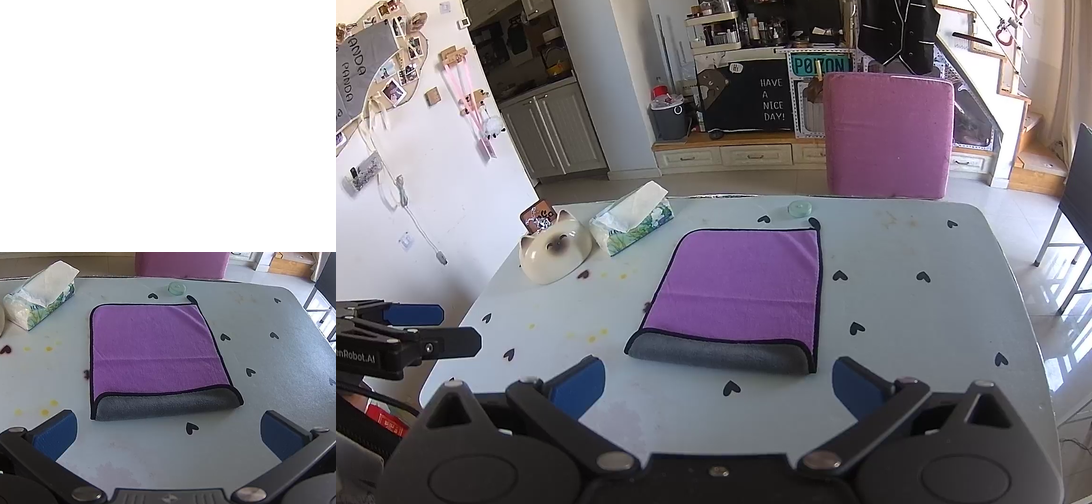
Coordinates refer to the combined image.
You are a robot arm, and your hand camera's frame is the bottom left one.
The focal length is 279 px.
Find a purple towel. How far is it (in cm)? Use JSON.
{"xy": [153, 350], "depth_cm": 61.3}
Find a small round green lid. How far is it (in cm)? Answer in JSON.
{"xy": [177, 288], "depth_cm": 78.1}
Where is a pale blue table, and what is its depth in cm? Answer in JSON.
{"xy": [281, 344], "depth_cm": 72.0}
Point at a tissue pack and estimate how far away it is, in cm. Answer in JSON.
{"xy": [40, 301], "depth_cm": 57.5}
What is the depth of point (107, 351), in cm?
58.3
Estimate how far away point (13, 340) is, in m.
0.556
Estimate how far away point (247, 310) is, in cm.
79.4
